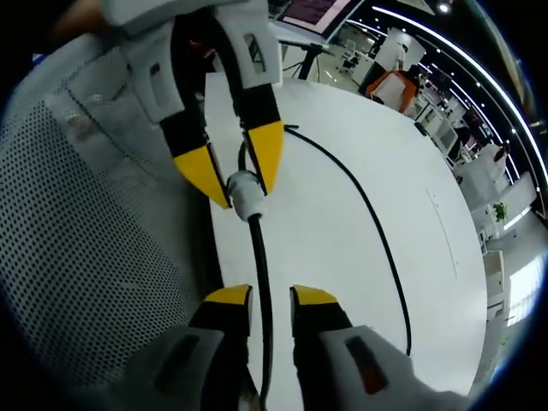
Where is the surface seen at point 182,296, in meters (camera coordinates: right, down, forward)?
(-0.098, 0.096, 0.158)

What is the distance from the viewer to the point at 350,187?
0.956 ft

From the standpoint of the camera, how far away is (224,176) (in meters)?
0.235

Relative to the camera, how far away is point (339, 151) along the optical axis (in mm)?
328

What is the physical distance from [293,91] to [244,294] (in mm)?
478

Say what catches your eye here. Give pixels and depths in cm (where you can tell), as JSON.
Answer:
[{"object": "cable", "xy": [259, 258]}, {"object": "gland", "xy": [241, 191], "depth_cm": 10.4}]

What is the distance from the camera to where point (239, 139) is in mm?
273

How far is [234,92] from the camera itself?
7.9 centimetres

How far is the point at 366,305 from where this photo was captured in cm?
20.3

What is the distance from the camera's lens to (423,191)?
1.251ft

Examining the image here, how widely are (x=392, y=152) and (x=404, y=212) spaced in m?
0.197

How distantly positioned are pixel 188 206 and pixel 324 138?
27.8 centimetres

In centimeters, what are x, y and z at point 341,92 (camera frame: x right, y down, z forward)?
(23.2, -40.3, 50.9)

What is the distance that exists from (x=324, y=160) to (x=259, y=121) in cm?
23.4

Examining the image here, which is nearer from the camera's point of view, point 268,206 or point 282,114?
point 268,206

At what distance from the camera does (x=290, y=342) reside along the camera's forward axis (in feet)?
0.532

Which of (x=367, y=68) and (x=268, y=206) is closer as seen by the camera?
(x=268, y=206)

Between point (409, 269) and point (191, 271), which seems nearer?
point (191, 271)
